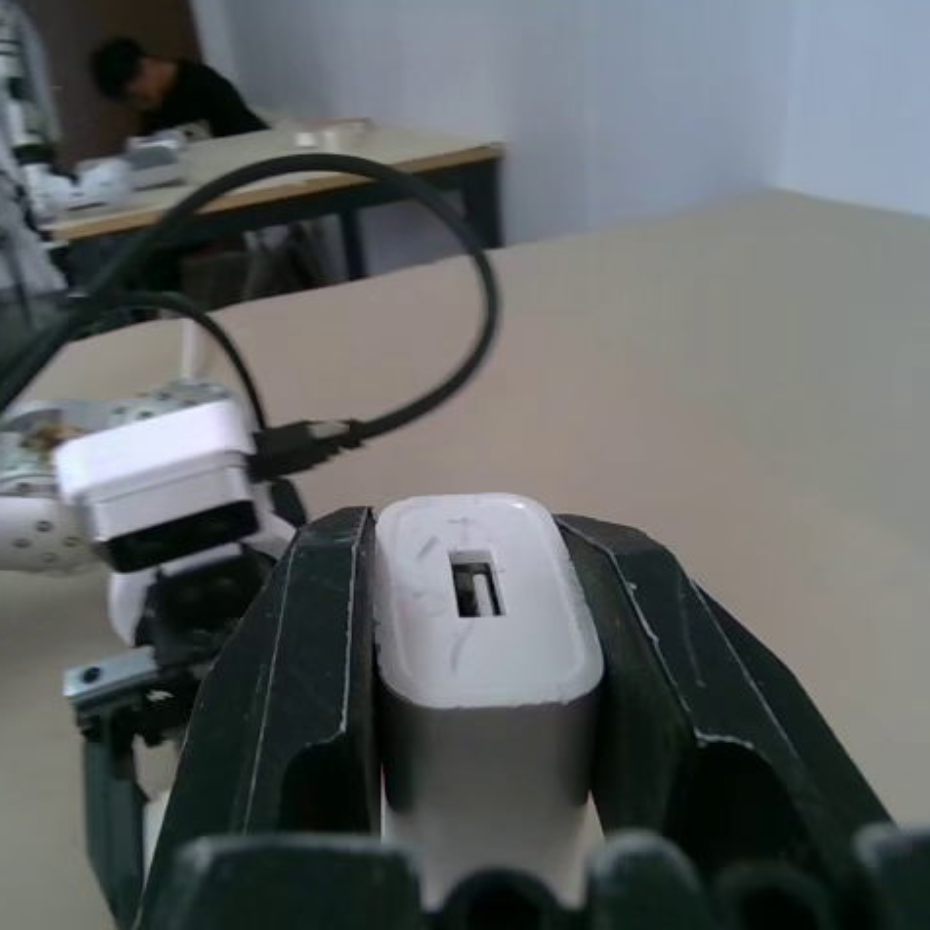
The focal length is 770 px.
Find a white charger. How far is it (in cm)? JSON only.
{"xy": [487, 645], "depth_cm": 7.5}
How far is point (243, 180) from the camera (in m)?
0.239
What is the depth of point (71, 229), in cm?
115.4
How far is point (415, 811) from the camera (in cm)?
7.7
